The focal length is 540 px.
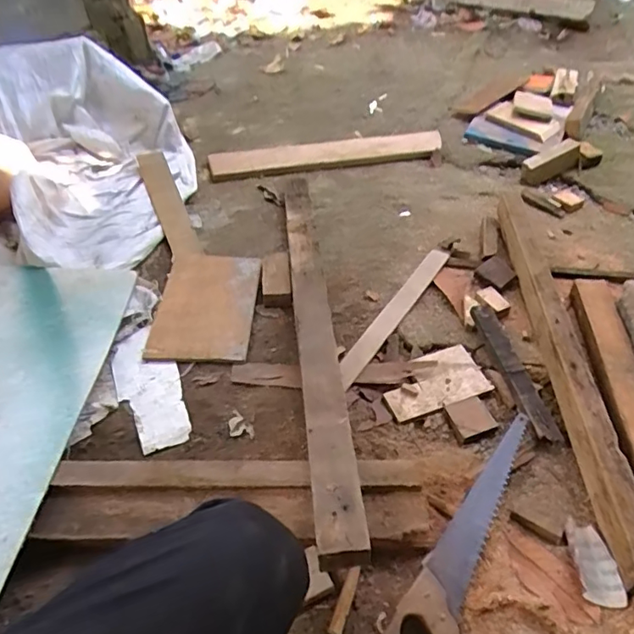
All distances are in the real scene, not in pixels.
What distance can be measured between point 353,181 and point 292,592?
1094 mm

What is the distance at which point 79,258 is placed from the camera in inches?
42.22

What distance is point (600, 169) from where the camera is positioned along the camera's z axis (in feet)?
4.846

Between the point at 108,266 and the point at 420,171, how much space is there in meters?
0.835

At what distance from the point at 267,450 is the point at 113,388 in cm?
27.3

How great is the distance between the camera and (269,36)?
257.7 cm

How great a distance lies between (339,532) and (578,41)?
8.203 feet

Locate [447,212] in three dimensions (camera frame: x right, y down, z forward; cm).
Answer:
(30.7, -24.5, 127.5)

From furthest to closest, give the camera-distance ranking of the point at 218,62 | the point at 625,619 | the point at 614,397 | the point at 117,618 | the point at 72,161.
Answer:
the point at 218,62
the point at 72,161
the point at 614,397
the point at 625,619
the point at 117,618

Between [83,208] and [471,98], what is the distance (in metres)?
1.237

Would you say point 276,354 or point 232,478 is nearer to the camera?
point 232,478

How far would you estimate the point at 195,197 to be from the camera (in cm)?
128.2

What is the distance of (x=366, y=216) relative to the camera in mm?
1280

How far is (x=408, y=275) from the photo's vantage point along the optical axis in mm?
1095

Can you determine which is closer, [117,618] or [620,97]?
[117,618]

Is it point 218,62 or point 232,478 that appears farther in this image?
point 218,62

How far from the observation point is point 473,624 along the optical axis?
2.073 feet

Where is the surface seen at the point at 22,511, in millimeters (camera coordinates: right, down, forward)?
(-375, 248, 694)

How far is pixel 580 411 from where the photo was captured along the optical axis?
2.618ft

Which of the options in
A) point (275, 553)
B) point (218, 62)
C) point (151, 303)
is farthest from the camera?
point (218, 62)

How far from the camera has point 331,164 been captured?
4.681ft

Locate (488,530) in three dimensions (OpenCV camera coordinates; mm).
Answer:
(222, 276, 704)

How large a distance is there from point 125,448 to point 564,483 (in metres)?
0.644
